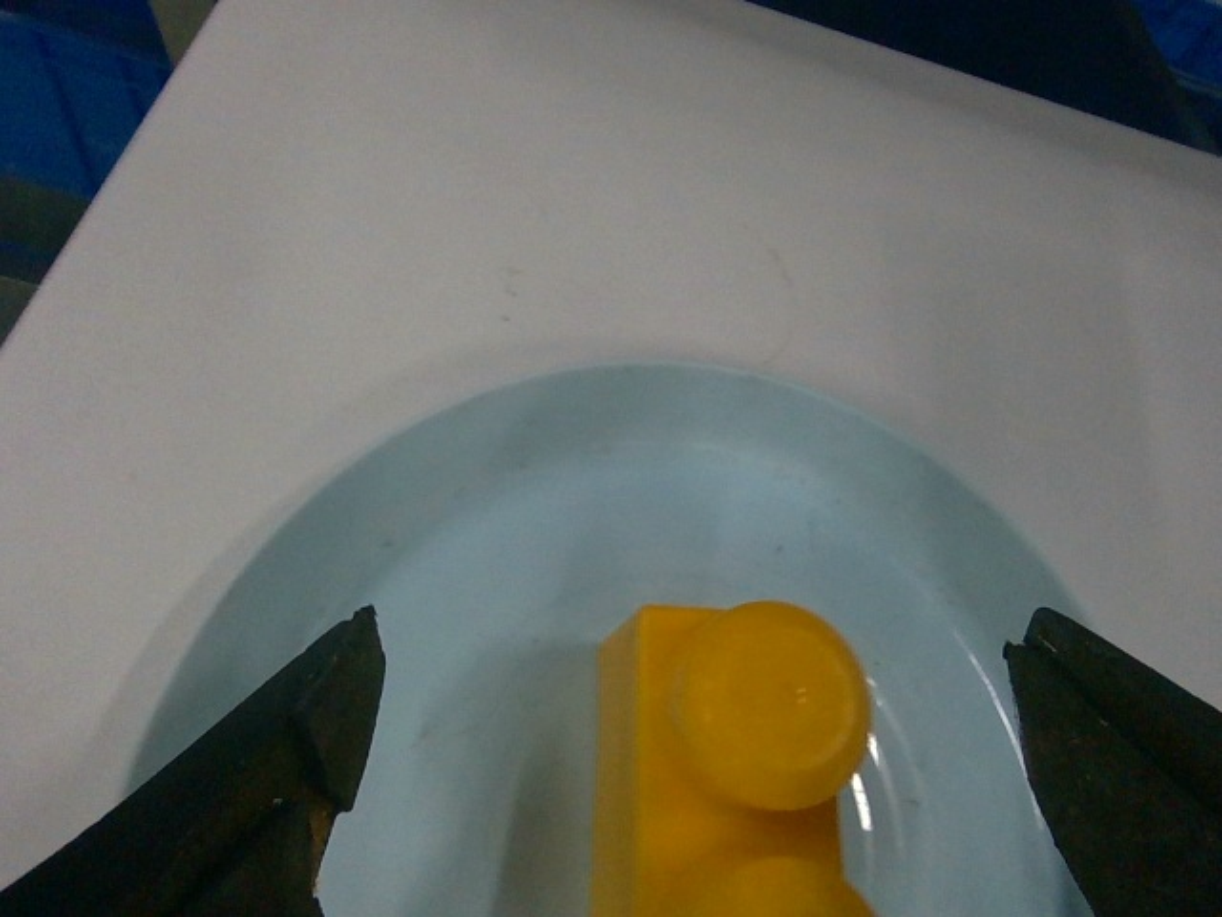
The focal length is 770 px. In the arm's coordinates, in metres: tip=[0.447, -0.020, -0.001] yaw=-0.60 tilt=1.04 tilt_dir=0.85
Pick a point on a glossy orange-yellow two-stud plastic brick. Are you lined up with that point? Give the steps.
Glossy orange-yellow two-stud plastic brick: at (736, 755)
Where the gripper would land if lowered straight down: (695, 648)
Gap right in the image ≈ 0.004 m
Gap up in the image ≈ -0.014 m
Image right, in the arm's axes = (cos(yaw), sin(yaw)) = (cos(-0.60), sin(-0.60)) = (0.825, -0.565)
Image up, in the arm's axes = (-sin(yaw), cos(yaw)) = (0.565, 0.825)
Move = gap right · image right + gap up · image up = 0.004 · (0.825, -0.565) + (-0.014) · (0.565, 0.825) = (-0.005, -0.014) m
Target = tip + move = (0.447, -0.020) + (-0.005, -0.014) = (0.442, -0.034) m
Distance to move = √((-0.005)² + (-0.014)²) = 0.015 m
Lined up (within 0.02 m)? 0.015 < 0.02, so yes
